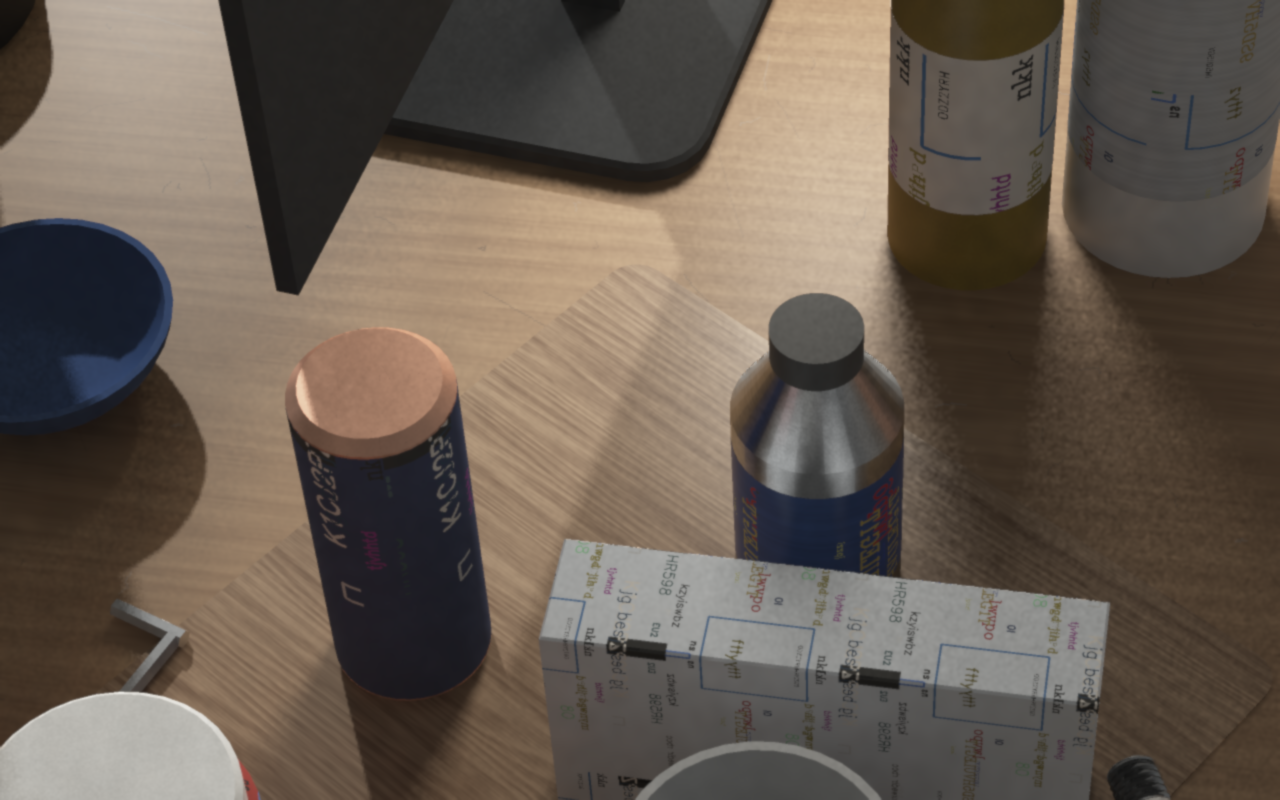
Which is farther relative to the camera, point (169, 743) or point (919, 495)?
point (919, 495)

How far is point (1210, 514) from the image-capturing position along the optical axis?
1073 mm

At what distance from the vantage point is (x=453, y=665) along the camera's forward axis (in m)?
1.02

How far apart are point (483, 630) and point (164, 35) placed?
35.0 cm

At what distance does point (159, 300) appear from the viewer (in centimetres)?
113.2

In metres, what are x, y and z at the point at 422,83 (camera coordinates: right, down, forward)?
(-0.085, -0.124, 1.220)

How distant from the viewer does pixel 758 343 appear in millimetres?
1134

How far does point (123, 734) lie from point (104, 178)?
0.38m

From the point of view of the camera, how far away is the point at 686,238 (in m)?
1.17

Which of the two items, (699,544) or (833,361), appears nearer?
(833,361)

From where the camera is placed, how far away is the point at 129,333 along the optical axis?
1.14 metres

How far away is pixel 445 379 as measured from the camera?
951mm

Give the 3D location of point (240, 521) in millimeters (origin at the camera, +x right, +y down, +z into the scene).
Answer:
(-140, 43, 1092)

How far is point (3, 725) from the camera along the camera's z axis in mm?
1039

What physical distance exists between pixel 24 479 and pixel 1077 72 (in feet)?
1.32

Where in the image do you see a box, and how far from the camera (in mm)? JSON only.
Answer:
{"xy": [816, 675], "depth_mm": 926}

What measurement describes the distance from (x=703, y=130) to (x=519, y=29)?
0.10 m

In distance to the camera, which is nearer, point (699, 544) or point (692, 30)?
point (699, 544)
